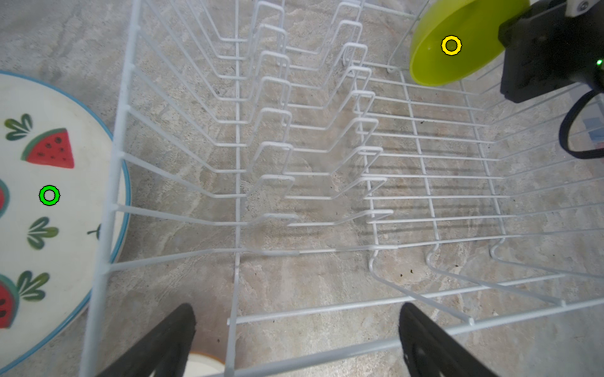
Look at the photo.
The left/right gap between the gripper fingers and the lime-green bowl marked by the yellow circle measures 198 mm right.
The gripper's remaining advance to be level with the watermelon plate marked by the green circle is 85 mm.
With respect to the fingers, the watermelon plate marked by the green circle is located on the left.
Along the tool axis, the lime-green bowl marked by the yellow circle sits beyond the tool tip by 252 mm.
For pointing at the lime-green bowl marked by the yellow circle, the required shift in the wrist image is up.
